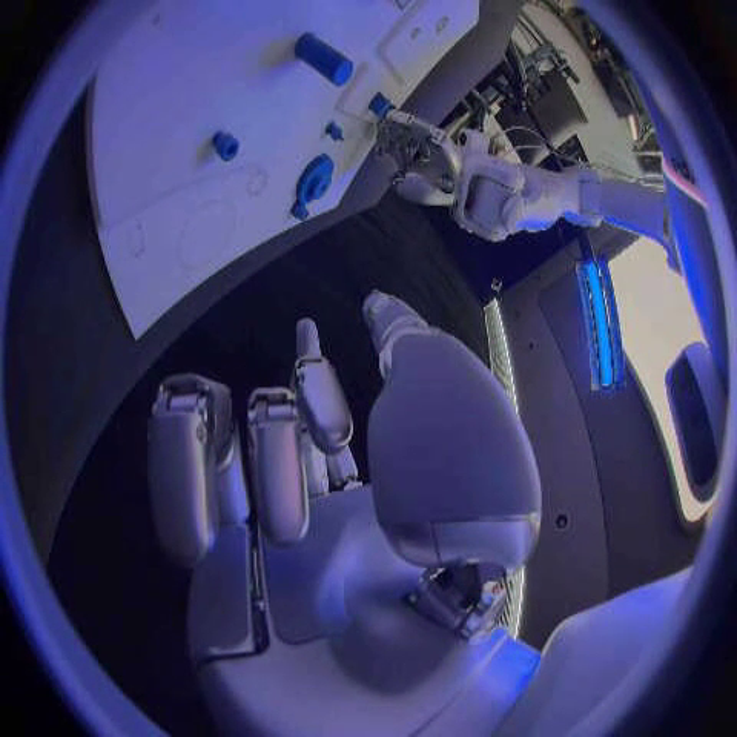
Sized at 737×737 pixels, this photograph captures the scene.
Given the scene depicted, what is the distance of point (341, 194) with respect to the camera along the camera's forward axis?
36.5 cm

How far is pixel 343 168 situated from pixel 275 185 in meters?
0.152

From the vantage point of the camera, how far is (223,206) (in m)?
0.137

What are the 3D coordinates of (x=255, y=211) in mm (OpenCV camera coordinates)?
(-117, -137, 185)

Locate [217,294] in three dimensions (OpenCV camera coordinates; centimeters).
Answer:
(-20.2, -8.2, 23.9)

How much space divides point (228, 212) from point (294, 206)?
0.387 feet

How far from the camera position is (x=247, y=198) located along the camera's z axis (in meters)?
0.159

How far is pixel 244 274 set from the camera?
276 millimetres

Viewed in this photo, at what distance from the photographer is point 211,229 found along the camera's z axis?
0.143 metres

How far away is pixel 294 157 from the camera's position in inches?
6.64

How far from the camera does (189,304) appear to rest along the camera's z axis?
0.192 metres

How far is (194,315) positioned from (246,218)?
12.3 centimetres

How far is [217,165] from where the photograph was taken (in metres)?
0.099

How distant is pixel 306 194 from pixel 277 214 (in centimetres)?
4.3

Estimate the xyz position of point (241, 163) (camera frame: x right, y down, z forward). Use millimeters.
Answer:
(-98, -132, 119)

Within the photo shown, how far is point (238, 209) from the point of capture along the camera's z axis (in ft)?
0.520
